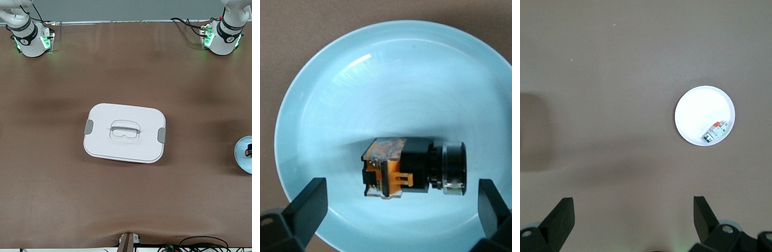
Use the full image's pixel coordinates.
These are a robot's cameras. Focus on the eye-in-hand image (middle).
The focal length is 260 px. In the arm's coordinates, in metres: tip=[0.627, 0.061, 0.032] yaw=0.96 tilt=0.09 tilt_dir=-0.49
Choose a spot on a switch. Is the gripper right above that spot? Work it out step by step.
Switch: at (413, 167)
Spot straight below the gripper: (402, 192)
Offset right in the image ≈ 0.007 m
Offset up in the image ≈ 0.017 m
Image right, in the arm's axes = (cos(yaw), sin(yaw)) = (cos(0.96), sin(0.96)) = (0.574, 0.819)
Image up, in the arm's axes = (-sin(yaw), cos(yaw)) = (-0.819, 0.574)
Move = offset right × image right + offset up × image up = 0.007 × (0.574, 0.819) + 0.017 × (-0.819, 0.574) = (-0.010, 0.015) m
Goal = tip + move = (0.627, 0.061) + (-0.010, 0.015) = (0.617, 0.076) m
Distance to move = √((-0.010)² + 0.015²) = 0.018 m
Lined up (within 0.02 m)? 0.018 < 0.02, so yes
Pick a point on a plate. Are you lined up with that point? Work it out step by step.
Plate: at (404, 86)
Spot straight below the gripper: (402, 192)
Offset right in the image ≈ 0.001 m
Offset up in the image ≈ 0.064 m
Image right, in the arm's axes = (cos(yaw), sin(yaw)) = (cos(0.96), sin(0.96)) = (0.574, 0.819)
Image up, in the arm's axes = (-sin(yaw), cos(yaw)) = (-0.819, 0.574)
Move = offset right × image right + offset up × image up = 0.001 × (0.574, 0.819) + 0.064 × (-0.819, 0.574) = (-0.052, 0.038) m
Goal = tip + move = (0.627, 0.061) + (-0.052, 0.038) = (0.575, 0.099) m
Distance to move = √((-0.052)² + 0.038²) = 0.064 m
Lined up (within 0.02 m)? 0.064 ≥ 0.02, so no
